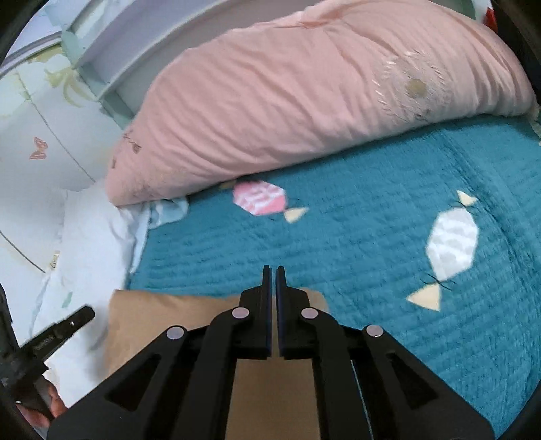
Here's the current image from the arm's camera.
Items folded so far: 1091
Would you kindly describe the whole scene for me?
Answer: The view looks over a bed covered in a teal quilt decorated with pink, white and tan shapes, with a bulky pink piece of bedding lying across it. Black gripper fingers reach in from the bottom over a plain brown item. Pale patterned fabric is visible on the left, and part of a hand and a dark device show at the left edge.
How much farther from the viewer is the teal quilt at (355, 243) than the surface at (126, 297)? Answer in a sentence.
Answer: My estimate is 0.053 meters.
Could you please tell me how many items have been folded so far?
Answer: So far, 1091 items have been folded.
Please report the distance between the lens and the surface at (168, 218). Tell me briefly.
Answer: 0.391 meters, roughly.
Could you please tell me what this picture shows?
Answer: A black gripper is held over a bed, with a plain brown item in front of it and bedding beyond.
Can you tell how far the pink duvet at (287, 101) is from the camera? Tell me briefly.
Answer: Estimated at 0.234 meters.
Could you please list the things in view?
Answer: A teal quilt, pink bedding, pale patterned fabric, a brown item, black gripper fingers, and part of a hand with a dark device.
